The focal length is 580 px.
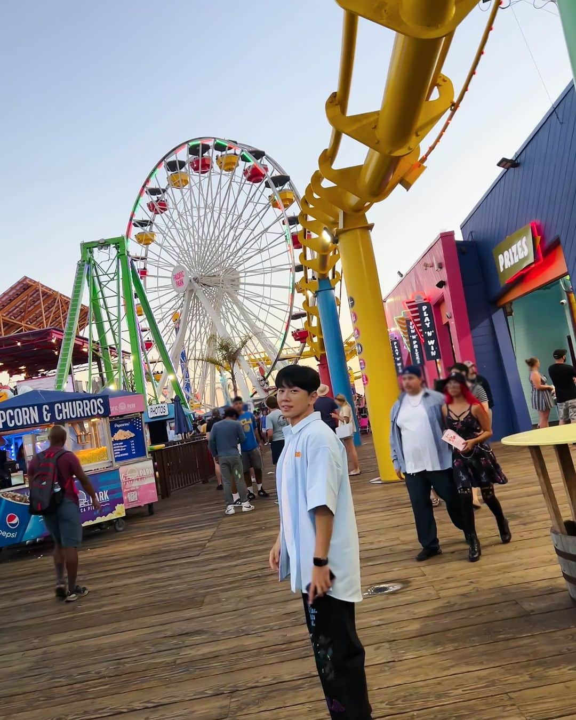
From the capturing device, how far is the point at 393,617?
11.0ft

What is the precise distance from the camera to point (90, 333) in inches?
775

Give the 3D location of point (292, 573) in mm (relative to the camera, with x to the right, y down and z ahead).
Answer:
(14, 757, 2070)

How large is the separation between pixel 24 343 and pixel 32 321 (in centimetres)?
701

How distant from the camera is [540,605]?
315 centimetres

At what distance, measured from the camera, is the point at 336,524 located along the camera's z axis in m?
2.03

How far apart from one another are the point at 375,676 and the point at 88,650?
2.00 meters

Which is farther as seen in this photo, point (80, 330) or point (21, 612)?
point (80, 330)

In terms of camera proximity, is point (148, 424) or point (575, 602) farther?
point (148, 424)

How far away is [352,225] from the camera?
8430mm

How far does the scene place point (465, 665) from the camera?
8.65ft

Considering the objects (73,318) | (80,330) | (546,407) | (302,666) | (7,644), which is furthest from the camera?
(80,330)

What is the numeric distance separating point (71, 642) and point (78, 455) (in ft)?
15.6

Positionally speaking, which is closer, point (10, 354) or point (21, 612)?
point (21, 612)

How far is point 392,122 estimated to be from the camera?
549cm

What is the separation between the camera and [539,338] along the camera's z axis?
1163cm

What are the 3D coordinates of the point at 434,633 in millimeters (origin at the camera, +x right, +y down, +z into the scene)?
(766, 1425, 3037)

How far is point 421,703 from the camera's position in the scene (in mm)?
2375

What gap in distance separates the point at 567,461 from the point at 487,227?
29.3 ft

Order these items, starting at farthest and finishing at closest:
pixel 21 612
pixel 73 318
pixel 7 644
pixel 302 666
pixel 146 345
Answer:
pixel 146 345
pixel 73 318
pixel 21 612
pixel 7 644
pixel 302 666

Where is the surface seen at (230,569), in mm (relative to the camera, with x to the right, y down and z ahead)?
(-506, 1853, 5145)

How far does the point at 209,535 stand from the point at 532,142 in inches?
294

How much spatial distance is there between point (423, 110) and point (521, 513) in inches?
161
